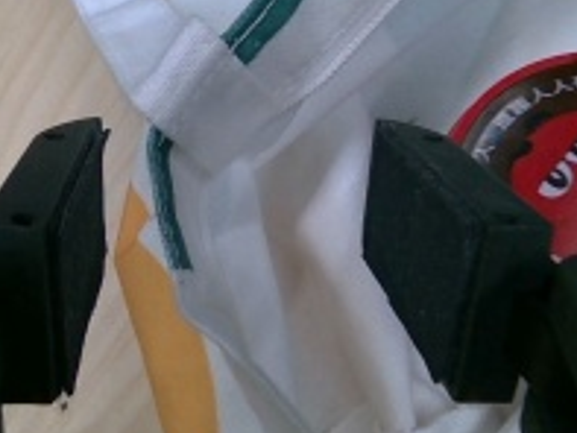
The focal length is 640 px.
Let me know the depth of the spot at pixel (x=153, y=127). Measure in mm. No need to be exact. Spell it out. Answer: one hundred twenty-nine millimetres
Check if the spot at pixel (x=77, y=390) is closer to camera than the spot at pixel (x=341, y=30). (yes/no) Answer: no
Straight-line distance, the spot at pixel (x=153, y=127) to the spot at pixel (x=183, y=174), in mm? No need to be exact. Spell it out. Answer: twelve millimetres
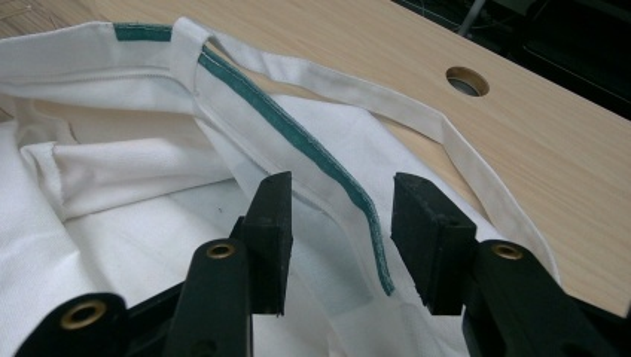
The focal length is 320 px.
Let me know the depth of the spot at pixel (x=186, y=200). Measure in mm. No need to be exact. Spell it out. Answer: two hundred nineteen millimetres
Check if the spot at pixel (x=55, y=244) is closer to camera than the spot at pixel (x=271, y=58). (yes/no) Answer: yes
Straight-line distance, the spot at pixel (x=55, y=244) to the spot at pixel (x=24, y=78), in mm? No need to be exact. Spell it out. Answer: ninety millimetres
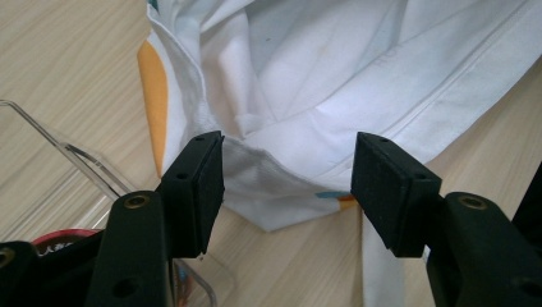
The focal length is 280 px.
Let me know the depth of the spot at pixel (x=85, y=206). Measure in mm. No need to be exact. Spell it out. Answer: two hundred two millimetres
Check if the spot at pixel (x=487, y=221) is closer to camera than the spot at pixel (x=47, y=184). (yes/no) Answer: yes
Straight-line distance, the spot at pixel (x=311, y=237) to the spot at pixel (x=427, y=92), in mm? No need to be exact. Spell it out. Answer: one hundred thirty millimetres
